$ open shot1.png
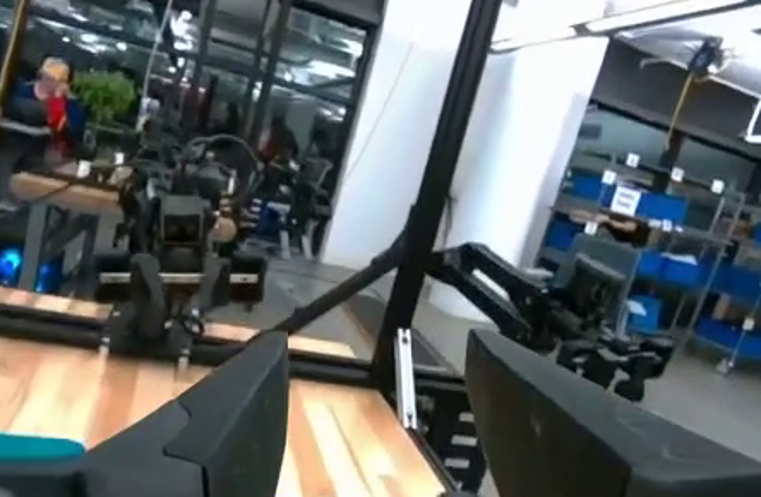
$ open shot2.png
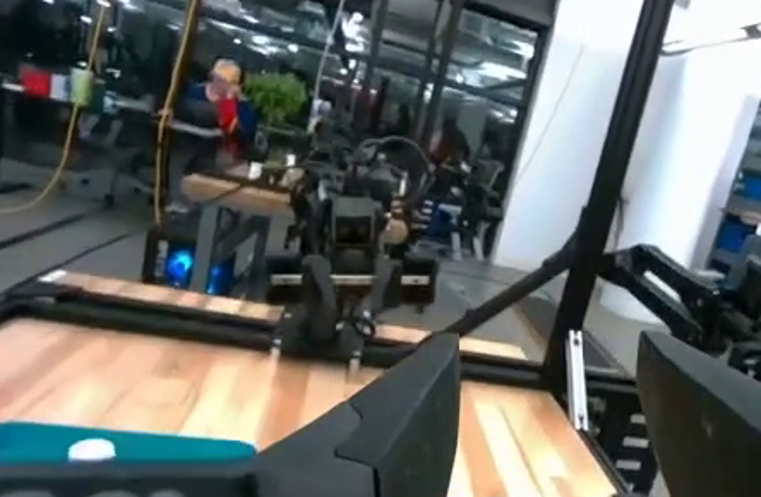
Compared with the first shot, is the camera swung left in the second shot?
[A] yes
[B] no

[A] yes

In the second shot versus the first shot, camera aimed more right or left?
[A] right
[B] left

[B] left

